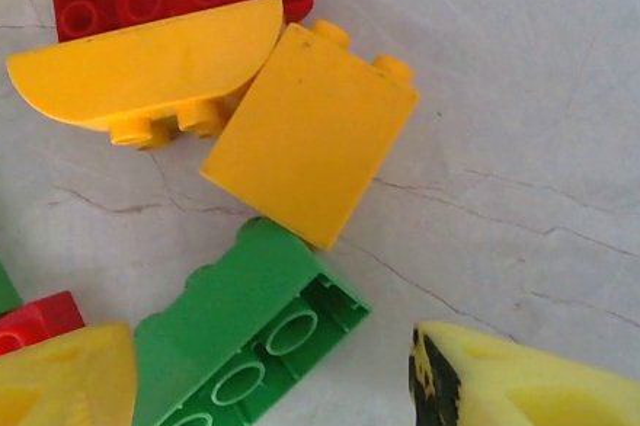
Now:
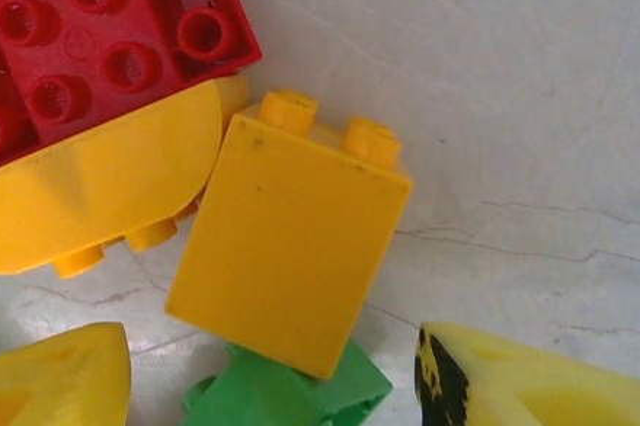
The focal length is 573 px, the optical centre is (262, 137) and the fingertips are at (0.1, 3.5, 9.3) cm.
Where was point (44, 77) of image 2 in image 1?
out of view
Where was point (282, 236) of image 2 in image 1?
[311, 121]
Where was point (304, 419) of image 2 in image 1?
[301, 274]
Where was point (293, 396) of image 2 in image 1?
[293, 259]
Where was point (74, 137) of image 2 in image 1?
[163, 18]
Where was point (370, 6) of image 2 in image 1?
[396, 2]
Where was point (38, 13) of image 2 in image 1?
out of view
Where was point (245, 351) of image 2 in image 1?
[257, 225]
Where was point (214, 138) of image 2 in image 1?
[271, 37]
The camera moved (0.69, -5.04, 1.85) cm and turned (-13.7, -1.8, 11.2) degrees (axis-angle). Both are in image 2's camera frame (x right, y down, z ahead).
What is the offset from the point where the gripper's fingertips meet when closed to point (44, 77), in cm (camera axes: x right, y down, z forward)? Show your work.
Same point in image 1: out of view, so can't triangulate
Estimated depth ≈ 10.7 cm
Right of the camera = (x - centre x) × depth / focal length = (44 - 262) × 10.7 / 573 = -4.1 cm
Down from the camera = (y - centre y) × depth / focal length = (77 - 137) × 10.7 / 573 = -1.1 cm
Offset = (right, down, depth) - fingertips = (-4.1, -1.1, 10.7) - (0.1, 3.5, 9.3) = (-4.2, -4.6, 1.4) cm
Is that point where the fingertips would close? no
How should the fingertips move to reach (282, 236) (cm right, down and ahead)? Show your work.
Same point in image 1: (311, 121)
Lens distortion: small
Corrected for the turn = (311, 121) rotated by (13.7, 1.8, -11.2) degrees = (313, -31)
Shift in y = -31 - 236 = -267 px
Pixels from centre = -31 - 137 = -168 px
Depth = (focal length × move down - pixels from centre × move ahead) / shift = (573 × (-5.04) - (-168) × 1.85) / (-267) = (-2887.92 - (-310.8)) / (-267) = -2577.12 / (-267) = 9.7 cm
Right of the camera = (x - centre x) × depth / focal length = (282 - 262) × 9.7 / 573 = 0.3 cm
Down from the camera = (y - centre y) × depth / focal length = (236 - 137) × 9.7 / 573 = 1.7 cm
Offset = (right, down, depth) - fingertips = (0.3, 1.7, 9.7) - (0.1, 3.5, 9.3) = (0.2, -1.8, 0.4) cm
Is that point where the fingertips would close? maybe
